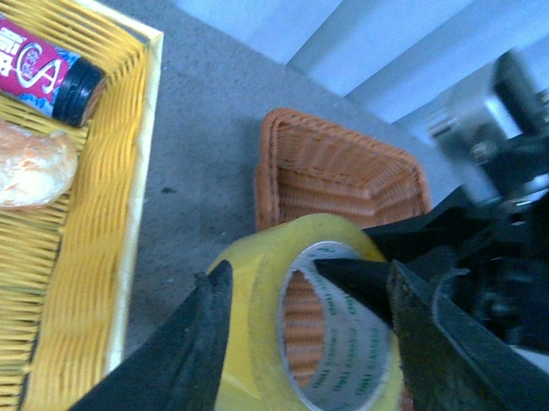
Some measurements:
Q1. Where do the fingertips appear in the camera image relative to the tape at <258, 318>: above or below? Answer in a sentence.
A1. The fingertips appear above the tape at <258, 318> in the camera image.

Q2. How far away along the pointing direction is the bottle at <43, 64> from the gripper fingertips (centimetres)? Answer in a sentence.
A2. Along where the gripper points, the separation between its tips and the bottle at <43, 64> is 15.7 centimetres.

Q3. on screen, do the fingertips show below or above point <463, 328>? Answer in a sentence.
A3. The fingertips appear above point <463, 328> in the shot.

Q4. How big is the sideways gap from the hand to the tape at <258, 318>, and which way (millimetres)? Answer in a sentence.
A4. The TCP must translate sideways to align with the tape at <258, 318>, by 16 millimetres left.

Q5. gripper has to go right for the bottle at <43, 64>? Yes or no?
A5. No

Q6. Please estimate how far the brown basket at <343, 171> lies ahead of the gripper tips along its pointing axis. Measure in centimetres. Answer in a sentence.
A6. The remaining forward travel before the fingers are even with the brown basket at <343, 171> is 30.5 centimetres.

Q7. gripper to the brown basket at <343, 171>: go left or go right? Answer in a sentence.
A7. Compared with the jaws, the brown basket at <343, 171> is off to the right.

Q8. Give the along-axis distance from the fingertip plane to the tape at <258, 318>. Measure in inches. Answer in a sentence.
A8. Along the gripper's pointing direction, the tape at <258, 318> lies ahead of the fingertips by 0.5 inches.

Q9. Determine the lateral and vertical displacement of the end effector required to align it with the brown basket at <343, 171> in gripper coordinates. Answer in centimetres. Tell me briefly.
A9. Go 7.5 centimetres right and 10.0 centimetres down.

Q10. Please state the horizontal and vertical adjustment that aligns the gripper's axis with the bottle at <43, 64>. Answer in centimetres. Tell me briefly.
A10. It's 15.9 centimetres left and 3.9 centimetres up.

